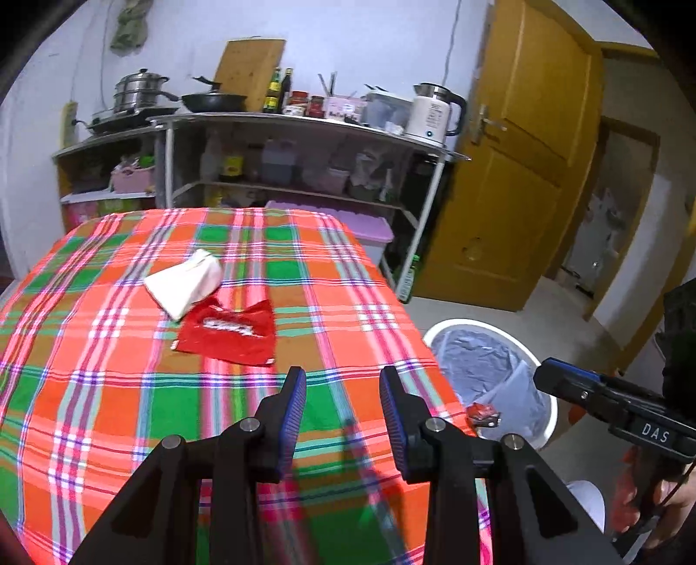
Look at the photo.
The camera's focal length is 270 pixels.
1. Taking 30 cm as the threshold, is point 348,251 beyond it from the camera? Answer yes or no.
Yes
2. Do you have the crumpled white tissue in sight? Answer yes or no.
Yes
3. in the picture how much farther away point 509,145 is than point 176,322
62.8 cm
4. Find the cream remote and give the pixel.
No cream remote in view
5. Find the distance between the yellow-brown door and the camera.
93.4 cm
